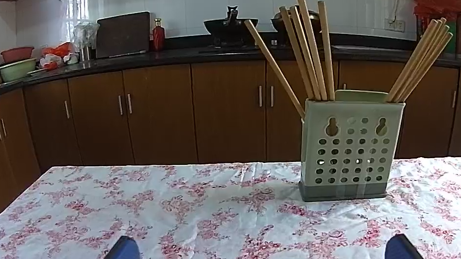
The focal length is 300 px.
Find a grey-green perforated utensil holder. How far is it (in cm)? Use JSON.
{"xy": [350, 135], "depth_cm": 37.2}
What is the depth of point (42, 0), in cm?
167.5
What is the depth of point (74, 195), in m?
0.41
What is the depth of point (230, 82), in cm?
146.9
